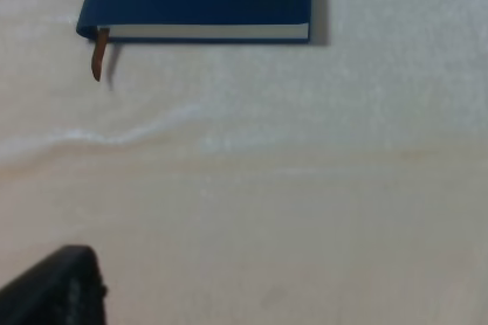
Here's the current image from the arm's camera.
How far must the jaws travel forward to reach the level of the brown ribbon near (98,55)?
13.8 in
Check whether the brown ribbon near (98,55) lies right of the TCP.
No
